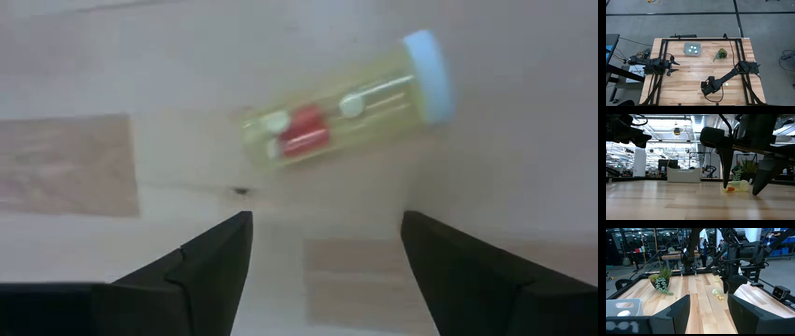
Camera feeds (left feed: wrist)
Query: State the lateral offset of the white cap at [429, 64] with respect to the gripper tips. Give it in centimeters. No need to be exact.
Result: 3 to the right
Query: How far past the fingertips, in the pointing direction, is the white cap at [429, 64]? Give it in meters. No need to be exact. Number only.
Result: 0.01
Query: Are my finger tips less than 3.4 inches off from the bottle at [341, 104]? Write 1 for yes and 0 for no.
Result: 1
